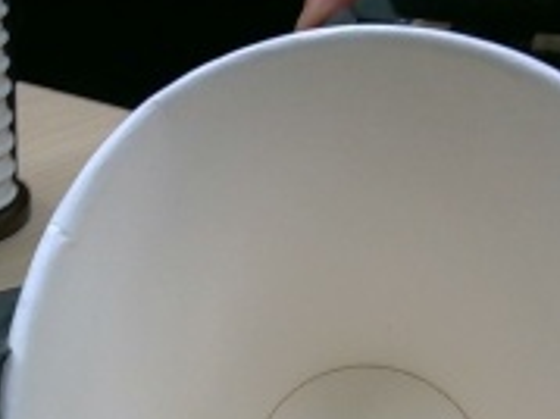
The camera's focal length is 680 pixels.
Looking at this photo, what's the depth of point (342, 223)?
112 millimeters
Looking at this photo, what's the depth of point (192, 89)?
92 millimeters
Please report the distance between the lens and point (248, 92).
94 millimeters
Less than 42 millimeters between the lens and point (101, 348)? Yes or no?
no
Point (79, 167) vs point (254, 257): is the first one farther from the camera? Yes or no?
yes
